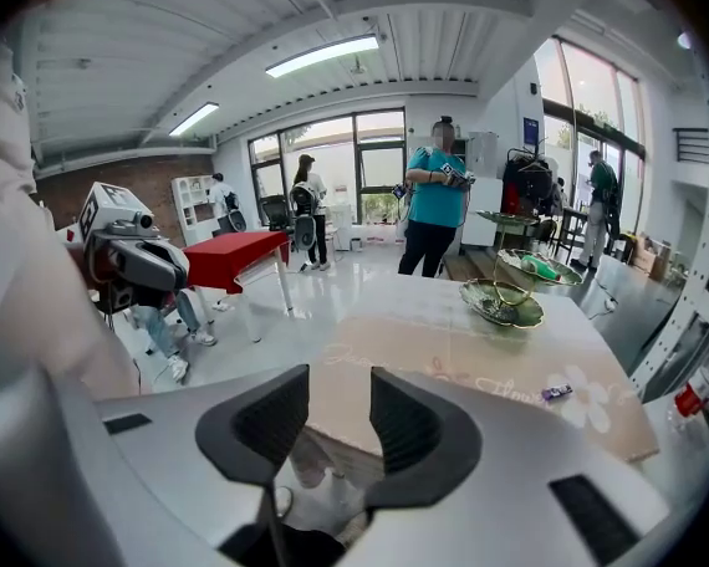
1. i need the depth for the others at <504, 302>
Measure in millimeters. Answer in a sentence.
The z-distance from the camera to the others at <504, 302> is 447 mm.
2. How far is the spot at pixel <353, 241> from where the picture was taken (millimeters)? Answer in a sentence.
The range from the camera to the spot at pixel <353, 241> is 3410 mm.
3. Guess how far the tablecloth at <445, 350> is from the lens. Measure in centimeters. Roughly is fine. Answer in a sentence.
Relative to the camera, the tablecloth at <445, 350> sits at a depth of 39 cm.
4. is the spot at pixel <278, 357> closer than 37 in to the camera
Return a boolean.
false
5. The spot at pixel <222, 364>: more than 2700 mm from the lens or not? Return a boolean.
false
